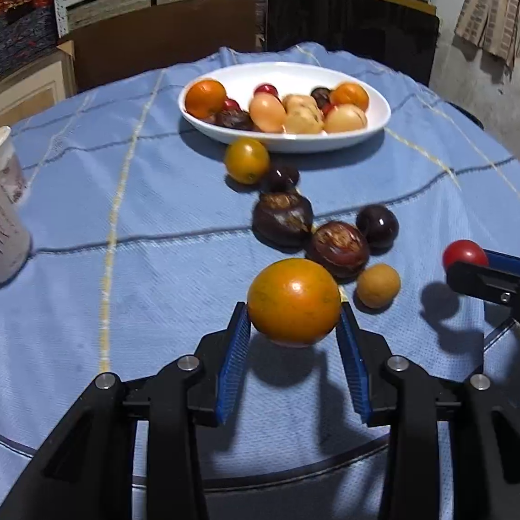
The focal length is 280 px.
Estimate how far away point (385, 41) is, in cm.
112.2
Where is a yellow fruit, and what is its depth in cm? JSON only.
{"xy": [246, 157], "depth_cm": 21.7}
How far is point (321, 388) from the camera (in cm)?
14.0
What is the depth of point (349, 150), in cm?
28.9
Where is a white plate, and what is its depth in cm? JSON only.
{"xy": [292, 78], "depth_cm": 38.7}
